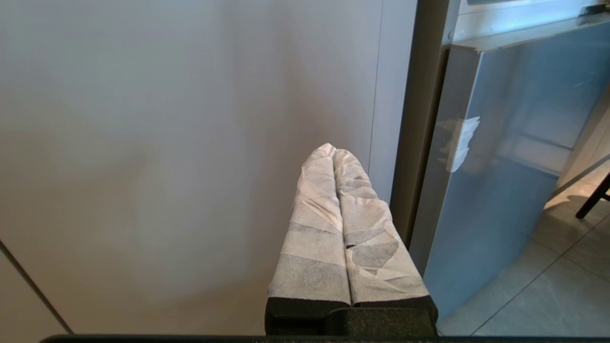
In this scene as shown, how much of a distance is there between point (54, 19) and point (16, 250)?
219mm

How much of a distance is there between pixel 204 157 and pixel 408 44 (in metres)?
0.341

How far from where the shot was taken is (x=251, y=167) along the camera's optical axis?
402 millimetres

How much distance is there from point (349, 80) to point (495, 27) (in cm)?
30.1

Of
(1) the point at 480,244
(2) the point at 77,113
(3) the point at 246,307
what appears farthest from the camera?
(1) the point at 480,244

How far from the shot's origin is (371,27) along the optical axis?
40.6cm

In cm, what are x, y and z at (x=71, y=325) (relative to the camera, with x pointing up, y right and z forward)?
(-17.9, -27.7, 36.2)

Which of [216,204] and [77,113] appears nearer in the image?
[77,113]

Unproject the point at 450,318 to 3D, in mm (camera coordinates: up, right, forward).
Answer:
(-435, 437, 924)

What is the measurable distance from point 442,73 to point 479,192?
273 millimetres

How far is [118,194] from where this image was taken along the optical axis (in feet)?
1.063

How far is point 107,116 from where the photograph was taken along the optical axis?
0.937 feet

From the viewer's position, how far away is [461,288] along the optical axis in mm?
861

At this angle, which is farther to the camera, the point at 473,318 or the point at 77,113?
the point at 473,318

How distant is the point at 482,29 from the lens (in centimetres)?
50.4

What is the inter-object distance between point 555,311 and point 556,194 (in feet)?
2.135

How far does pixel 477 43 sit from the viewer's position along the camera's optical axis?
457 mm

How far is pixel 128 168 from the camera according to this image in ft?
1.042

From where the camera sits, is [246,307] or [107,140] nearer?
[107,140]

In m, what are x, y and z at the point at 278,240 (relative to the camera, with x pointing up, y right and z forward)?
(-0.104, -0.043, 0.493)

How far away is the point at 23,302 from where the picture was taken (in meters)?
0.320

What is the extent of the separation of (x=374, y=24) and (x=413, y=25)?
0.083 meters

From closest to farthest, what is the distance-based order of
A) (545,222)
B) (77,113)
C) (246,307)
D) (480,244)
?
(77,113), (246,307), (480,244), (545,222)
